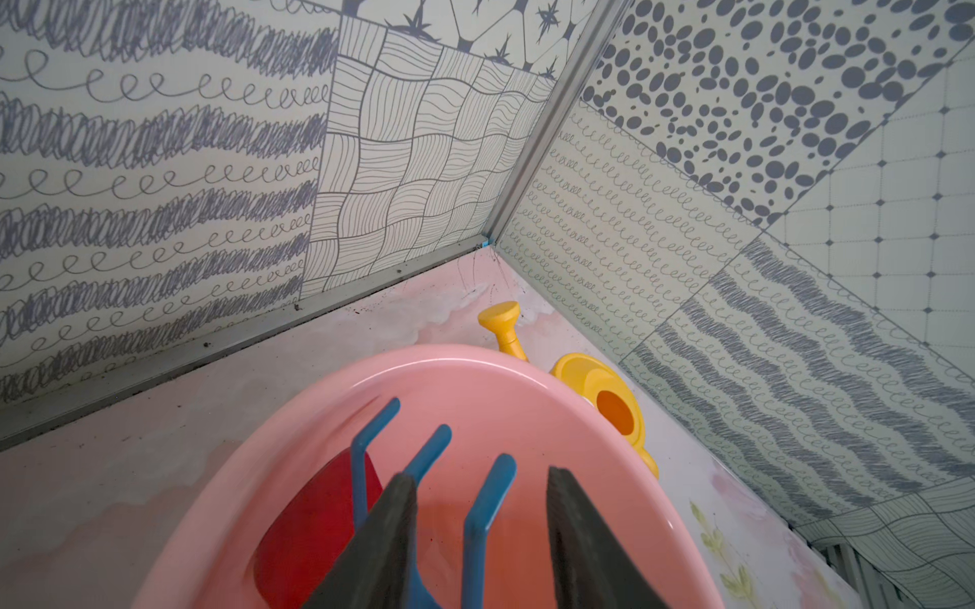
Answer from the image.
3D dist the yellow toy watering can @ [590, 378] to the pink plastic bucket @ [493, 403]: 6 inches
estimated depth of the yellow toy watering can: 12 inches
